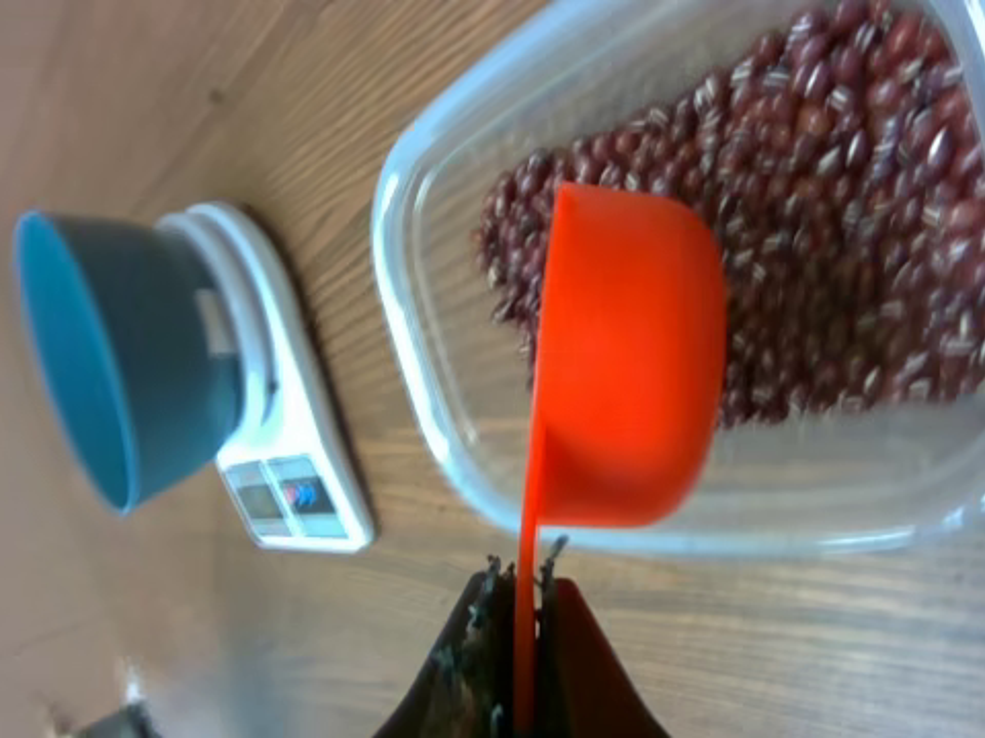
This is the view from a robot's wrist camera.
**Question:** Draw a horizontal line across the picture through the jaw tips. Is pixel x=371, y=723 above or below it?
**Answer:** below

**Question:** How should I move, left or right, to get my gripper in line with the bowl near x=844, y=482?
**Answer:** right

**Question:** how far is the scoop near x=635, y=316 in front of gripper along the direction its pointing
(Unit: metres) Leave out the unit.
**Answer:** 0.023

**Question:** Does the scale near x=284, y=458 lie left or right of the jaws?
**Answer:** left

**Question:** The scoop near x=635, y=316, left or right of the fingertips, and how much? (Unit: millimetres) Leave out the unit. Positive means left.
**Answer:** -14

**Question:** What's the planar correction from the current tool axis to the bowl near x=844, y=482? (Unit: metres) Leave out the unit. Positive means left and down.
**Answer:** (-0.088, 0.040)

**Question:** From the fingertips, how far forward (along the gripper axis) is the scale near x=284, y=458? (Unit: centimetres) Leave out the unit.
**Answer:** 26.3

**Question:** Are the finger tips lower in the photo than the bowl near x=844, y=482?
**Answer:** yes

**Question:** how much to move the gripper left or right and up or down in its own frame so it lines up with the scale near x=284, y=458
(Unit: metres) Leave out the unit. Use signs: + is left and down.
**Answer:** (0.154, 0.142)

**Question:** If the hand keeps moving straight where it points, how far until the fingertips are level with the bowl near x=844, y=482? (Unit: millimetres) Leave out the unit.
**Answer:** 90

